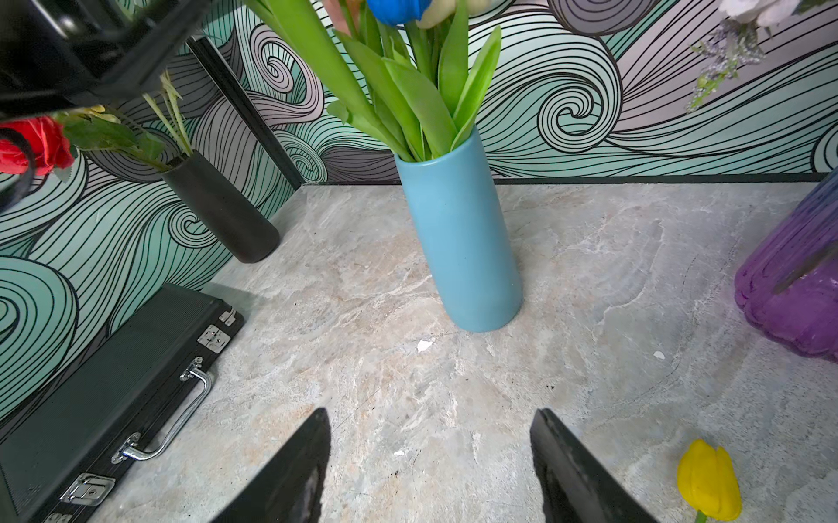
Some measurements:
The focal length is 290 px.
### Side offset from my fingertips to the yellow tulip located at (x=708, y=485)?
200 mm right

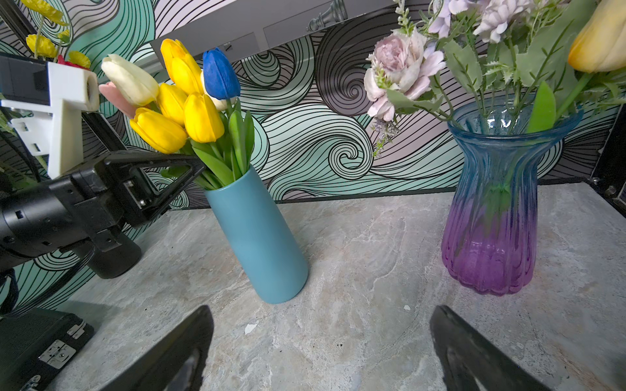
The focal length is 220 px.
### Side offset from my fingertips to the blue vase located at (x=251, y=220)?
89 mm left

